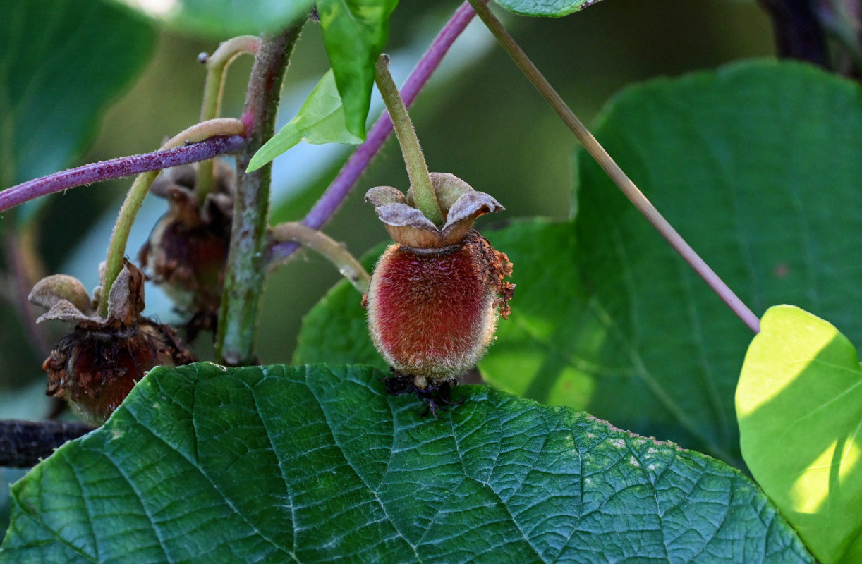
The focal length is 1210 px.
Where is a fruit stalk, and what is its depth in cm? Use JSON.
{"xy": [216, 96], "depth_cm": 18.4}
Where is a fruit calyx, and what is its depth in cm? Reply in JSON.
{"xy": [420, 225], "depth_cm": 15.3}
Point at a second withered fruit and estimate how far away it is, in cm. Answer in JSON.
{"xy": [435, 287], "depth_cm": 15.7}
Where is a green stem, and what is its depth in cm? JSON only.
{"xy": [252, 205], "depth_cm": 17.3}
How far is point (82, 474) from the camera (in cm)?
15.0
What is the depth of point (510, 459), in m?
0.16
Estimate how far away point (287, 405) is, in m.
0.17
